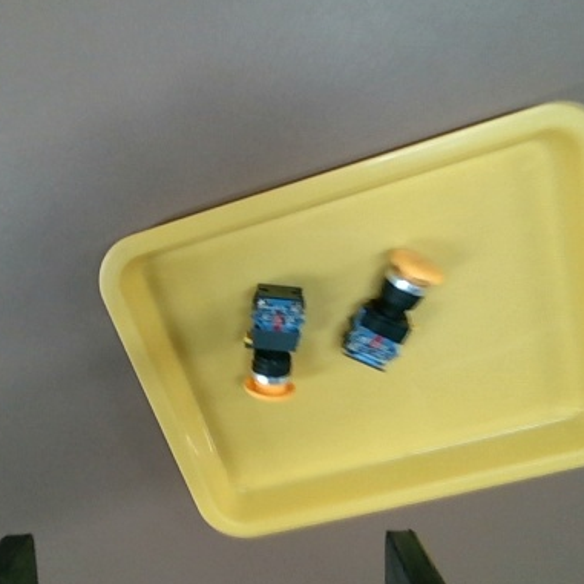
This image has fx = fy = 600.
Measure the sideways offset of the yellow tray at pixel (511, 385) from the jaws. Right: 21.0 centimeters
What's the z-distance of the yellow tray from the camera? Roughly 44.6 centimeters
